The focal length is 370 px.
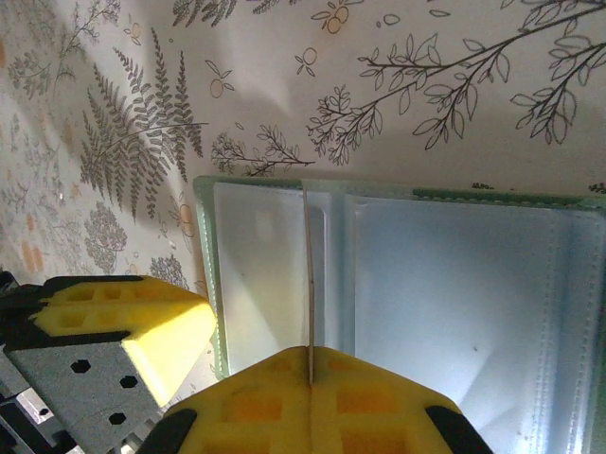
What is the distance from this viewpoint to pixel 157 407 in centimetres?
14.3

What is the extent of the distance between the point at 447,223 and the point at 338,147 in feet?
0.145

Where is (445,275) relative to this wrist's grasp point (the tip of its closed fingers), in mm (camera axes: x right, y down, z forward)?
(40, -21, 16)

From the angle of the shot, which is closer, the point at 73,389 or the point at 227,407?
the point at 227,407

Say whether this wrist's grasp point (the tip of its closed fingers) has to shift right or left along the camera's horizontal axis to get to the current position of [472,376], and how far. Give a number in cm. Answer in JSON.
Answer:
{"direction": "right", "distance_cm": 4.9}

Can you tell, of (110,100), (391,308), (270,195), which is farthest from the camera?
(110,100)

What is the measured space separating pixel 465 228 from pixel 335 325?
62mm

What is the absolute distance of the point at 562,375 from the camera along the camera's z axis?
0.094m

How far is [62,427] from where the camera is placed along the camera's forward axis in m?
0.143

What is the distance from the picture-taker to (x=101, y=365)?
0.425 ft

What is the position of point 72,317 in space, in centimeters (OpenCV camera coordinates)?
(-8.8, 3.4, 13.7)

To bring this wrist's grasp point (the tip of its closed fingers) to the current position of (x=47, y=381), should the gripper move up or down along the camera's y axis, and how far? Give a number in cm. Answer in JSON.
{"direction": "down", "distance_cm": 1.8}

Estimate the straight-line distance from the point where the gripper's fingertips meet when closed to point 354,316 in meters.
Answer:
0.043

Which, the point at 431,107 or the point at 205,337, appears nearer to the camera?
the point at 431,107

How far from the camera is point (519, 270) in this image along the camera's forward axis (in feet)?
0.314

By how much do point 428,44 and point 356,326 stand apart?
9.3 centimetres

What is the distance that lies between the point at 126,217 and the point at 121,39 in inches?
4.12

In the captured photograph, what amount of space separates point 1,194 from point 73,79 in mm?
290

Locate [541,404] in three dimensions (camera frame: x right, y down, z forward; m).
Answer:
(0.064, 0.048, 0.099)

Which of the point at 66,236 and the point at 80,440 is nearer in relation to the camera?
the point at 80,440

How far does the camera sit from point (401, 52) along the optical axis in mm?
106

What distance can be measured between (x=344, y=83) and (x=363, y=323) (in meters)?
0.082

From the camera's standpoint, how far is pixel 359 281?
129 mm

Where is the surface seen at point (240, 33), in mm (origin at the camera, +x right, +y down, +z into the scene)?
(-26, -76, 145)

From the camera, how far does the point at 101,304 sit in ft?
0.482

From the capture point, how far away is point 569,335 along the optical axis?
0.091 metres

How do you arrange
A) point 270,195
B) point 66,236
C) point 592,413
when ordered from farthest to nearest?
1. point 66,236
2. point 270,195
3. point 592,413
